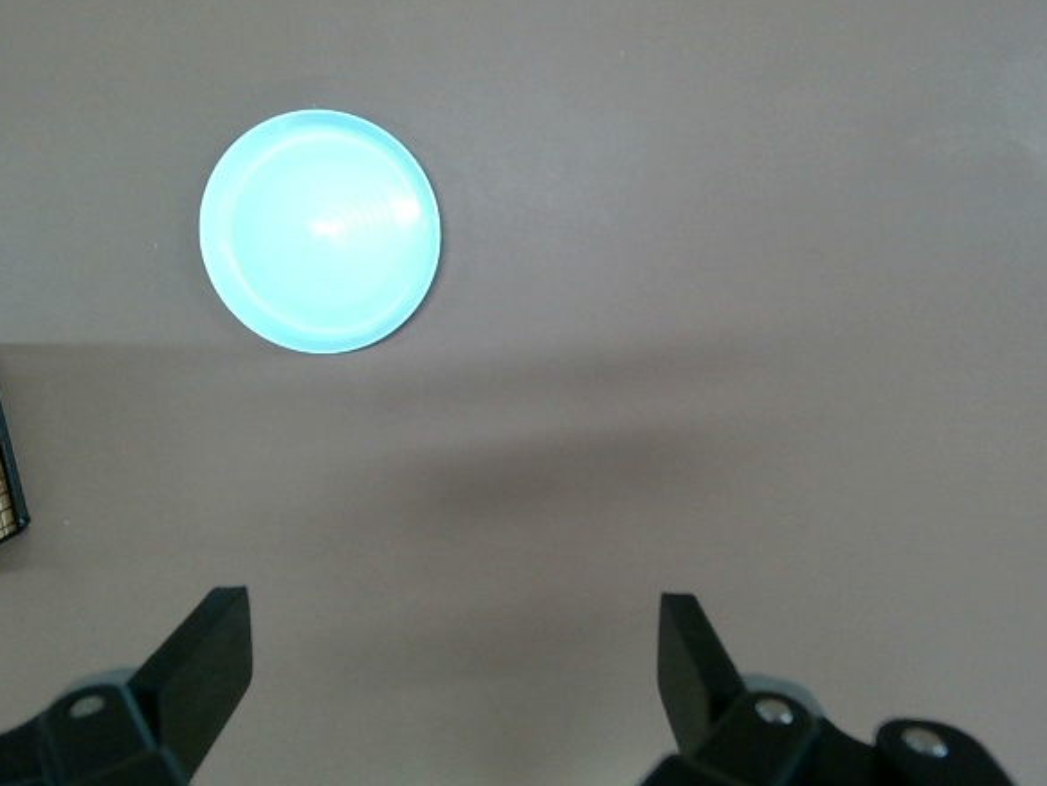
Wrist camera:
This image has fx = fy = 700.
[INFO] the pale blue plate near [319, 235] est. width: 18.5 cm.
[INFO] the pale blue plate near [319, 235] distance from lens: 54.7 cm.
